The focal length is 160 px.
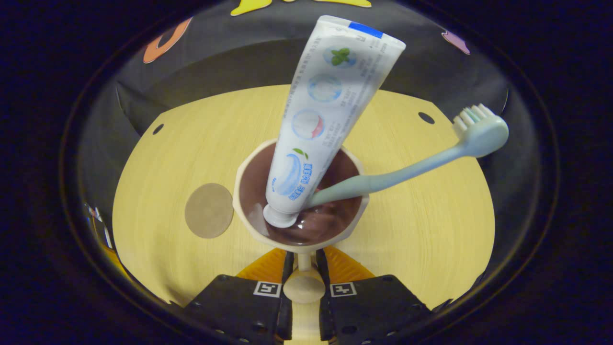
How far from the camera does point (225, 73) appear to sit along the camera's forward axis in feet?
0.950

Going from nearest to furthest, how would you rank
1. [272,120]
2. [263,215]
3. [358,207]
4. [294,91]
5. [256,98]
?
[294,91], [358,207], [263,215], [272,120], [256,98]

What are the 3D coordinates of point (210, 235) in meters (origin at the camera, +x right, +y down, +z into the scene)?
(-0.129, 0.090, 0.160)

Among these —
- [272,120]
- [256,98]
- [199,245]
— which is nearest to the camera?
[199,245]

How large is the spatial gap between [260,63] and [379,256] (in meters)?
0.520

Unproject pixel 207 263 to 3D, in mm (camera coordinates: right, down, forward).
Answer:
(-133, 132, 138)

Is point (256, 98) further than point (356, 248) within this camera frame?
Yes

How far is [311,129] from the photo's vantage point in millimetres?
63

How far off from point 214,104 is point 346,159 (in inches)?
16.84

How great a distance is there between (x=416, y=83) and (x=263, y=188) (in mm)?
525

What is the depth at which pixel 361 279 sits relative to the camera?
71 millimetres

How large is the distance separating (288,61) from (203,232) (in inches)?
17.88

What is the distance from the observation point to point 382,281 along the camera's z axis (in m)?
0.060

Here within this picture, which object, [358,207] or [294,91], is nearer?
[294,91]

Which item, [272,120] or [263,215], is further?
[272,120]

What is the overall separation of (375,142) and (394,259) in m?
0.208

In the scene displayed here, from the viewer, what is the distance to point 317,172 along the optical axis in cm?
7.7

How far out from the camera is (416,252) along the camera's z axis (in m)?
0.143

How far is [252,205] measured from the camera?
0.310ft

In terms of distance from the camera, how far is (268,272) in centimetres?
8.2

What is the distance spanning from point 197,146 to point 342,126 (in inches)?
11.91

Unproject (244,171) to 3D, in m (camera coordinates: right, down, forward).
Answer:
(-0.039, -0.003, 0.090)

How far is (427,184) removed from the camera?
0.194 metres
